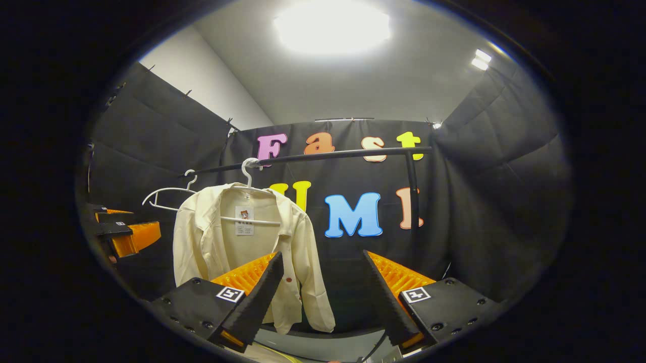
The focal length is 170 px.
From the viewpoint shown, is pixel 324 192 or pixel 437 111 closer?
pixel 324 192

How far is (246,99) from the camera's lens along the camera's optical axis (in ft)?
7.407

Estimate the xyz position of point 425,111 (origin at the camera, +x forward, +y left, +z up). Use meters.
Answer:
(2.336, -1.922, 1.596)

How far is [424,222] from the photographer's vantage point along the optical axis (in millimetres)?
823

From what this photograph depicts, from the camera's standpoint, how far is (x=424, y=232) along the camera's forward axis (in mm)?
801

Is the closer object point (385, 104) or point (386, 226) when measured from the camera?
point (386, 226)

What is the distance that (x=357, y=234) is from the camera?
2.939ft

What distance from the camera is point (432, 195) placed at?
829 mm

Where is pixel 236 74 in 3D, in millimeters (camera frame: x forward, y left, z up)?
(1719, 1422, 2047)

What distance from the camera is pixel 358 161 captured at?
1.063 m

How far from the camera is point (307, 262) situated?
0.417m

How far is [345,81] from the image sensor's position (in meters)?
2.028

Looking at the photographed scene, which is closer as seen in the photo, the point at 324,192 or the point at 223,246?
the point at 223,246

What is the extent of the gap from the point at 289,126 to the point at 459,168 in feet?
4.291

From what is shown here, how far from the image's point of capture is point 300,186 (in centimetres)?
104.8

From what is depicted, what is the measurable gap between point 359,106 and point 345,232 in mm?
2623

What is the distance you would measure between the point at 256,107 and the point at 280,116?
0.563 meters

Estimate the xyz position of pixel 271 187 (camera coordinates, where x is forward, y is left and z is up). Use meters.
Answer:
(1.067, 0.362, -0.018)

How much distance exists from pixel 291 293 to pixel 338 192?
725 millimetres

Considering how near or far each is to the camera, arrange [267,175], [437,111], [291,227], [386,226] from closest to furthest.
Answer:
[291,227] < [386,226] < [267,175] < [437,111]

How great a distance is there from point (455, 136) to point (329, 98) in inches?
91.83

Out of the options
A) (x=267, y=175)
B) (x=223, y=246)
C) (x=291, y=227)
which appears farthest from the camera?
(x=267, y=175)

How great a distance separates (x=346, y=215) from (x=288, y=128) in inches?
36.59
